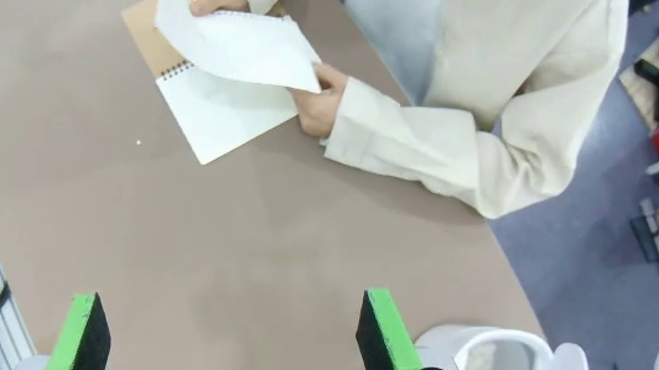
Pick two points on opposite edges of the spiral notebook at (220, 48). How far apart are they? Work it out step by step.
Real size ≈ 18.9 cm
Endpoints: (157, 83), (279, 16)
Apparent size = sqrt((279 - 157)^2 + (83 - 16)^2) = 139 px
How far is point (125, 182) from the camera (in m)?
0.56
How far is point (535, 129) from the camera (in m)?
0.44
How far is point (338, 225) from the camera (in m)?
0.54
